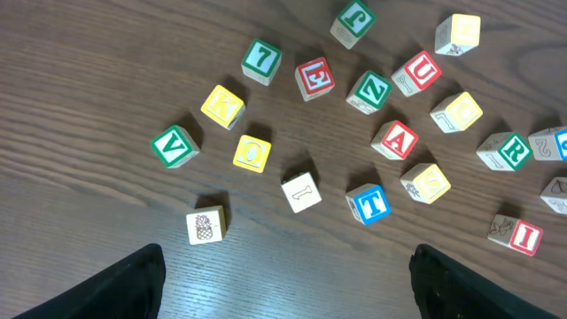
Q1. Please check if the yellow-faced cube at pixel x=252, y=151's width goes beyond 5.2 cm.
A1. No

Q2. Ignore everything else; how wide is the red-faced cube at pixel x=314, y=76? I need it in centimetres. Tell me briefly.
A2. roughly 3.2 cm

